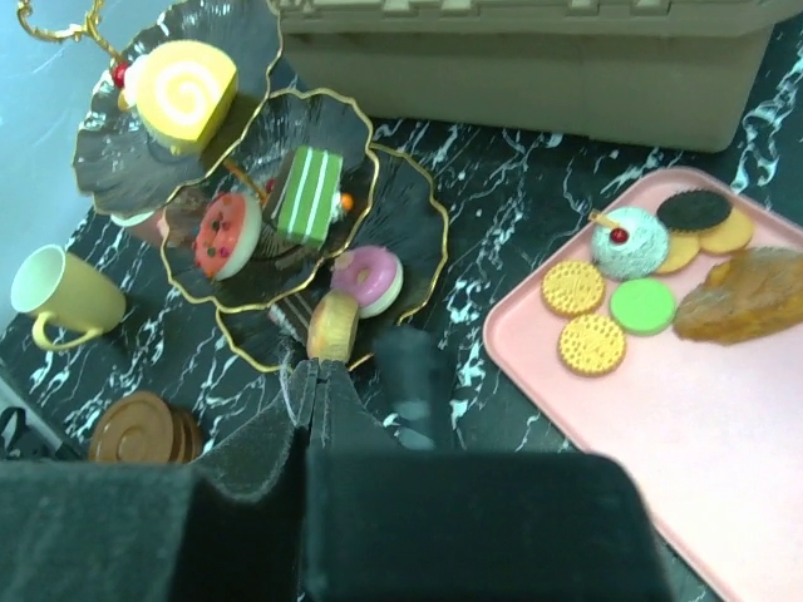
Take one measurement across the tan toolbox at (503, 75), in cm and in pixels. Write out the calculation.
True size ~ 39.5 cm
Endpoints: (300, 75), (754, 75)
Apparent size = 754 - 300 = 454 px
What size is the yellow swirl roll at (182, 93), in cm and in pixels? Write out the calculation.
True size ~ 6.1 cm
Endpoints: (159, 140), (207, 44)
Apparent size = sqrt((207 - 159)**2 + (140 - 44)**2) = 107 px
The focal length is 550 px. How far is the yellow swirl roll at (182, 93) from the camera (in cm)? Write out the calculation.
Distance from the camera = focal length * true size / apparent size = 550 * 6.1 / 107 = 31.4 cm
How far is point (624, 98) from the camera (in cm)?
41.5
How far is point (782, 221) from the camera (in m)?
0.384
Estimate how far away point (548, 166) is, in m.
0.500
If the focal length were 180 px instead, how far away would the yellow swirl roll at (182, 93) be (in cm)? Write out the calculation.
Distance from the camera = focal length * true size / apparent size = 180 * 6.1 / 107 = 10.3 cm
